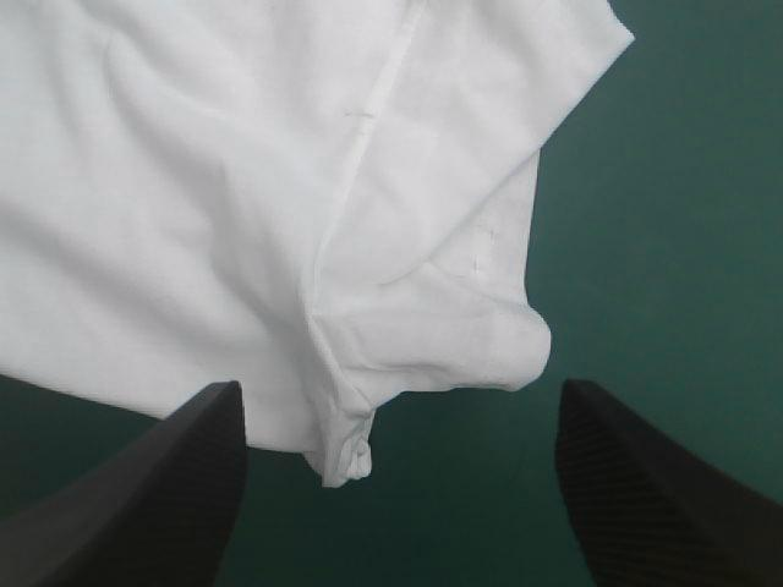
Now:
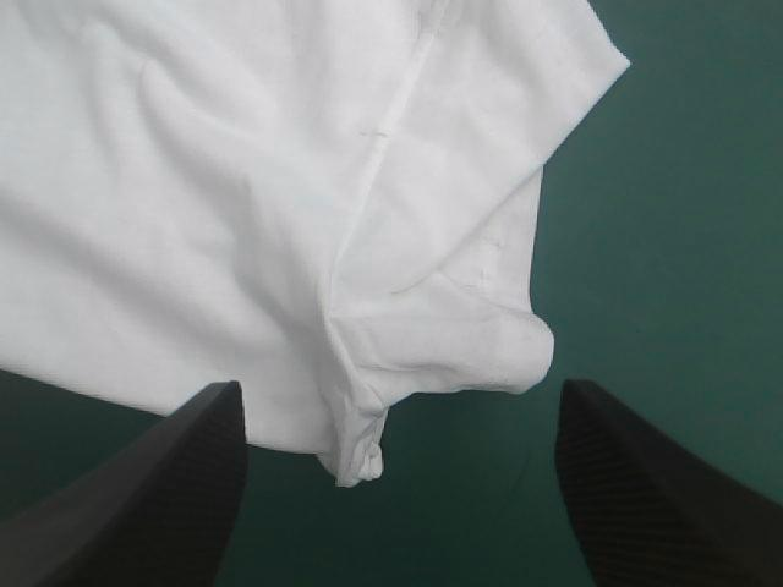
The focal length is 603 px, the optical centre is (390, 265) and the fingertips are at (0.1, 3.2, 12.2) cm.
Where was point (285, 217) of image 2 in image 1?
[265, 205]
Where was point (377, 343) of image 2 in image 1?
[363, 342]
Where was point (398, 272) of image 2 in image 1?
[385, 262]
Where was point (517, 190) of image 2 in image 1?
[512, 174]
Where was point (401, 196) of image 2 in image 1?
[389, 182]
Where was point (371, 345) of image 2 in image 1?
[356, 345]
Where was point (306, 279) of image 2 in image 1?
[288, 272]
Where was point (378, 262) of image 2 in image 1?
[364, 253]
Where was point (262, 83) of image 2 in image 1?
[238, 59]
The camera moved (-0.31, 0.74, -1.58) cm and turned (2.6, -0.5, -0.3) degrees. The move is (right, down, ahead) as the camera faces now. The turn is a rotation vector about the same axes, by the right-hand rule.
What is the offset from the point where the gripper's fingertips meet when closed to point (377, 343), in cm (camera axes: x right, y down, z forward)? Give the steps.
In image 1: (363, 342)
Lens distortion: small
Without the rotation = (363, 342) rotated by (-2.6, 0.5, 0.3) degrees = (368, 370)
Disparity in y = 370 - 343 = 27 px
Pixels from centre = 370 - 265 = 105 px
Depth = (focal length * move down - pixels from centre * move ahead) / disparity = (603 * 0.74 - 105 * (-1.58)) / 27 = (446.22 - (-165.9)) / 27 = 612.12 / 27 = 22.7 cm
Right of the camera = (x - centre x) * depth / focal length = (377 - 390) * 22.7 / 603 = -0.5 cm
Down from the camera = (y - centre y) * depth / focal length = (343 - 265) * 22.7 / 603 = 2.9 cm
Offset = (right, down, depth) - fingertips = (-0.5, 2.9, 22.7) - (0.1, 3.2, 12.2) = (-0.6, -0.3, 10.5) cm
Between the fingers? no
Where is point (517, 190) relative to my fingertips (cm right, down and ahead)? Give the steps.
In image 1: (512, 174)
Lens distortion: small, but the parallax is too slight for a reliable depth
Depth ≈ 26.4 cm
Right of the camera = (x - centre x) * depth / focal length = (517 - 390) * 26.4 / 603 = 5.6 cm
Down from the camera = (y - centre y) * depth / focal length = (190 - 265) * 26.4 / 603 = -3.3 cm
Offset = (right, down, depth) - fingertips = (5.6, -3.3, 26.4) - (0.1, 3.2, 12.2) = (5.5, -6.5, 14.2) cm
Between the fingers? no
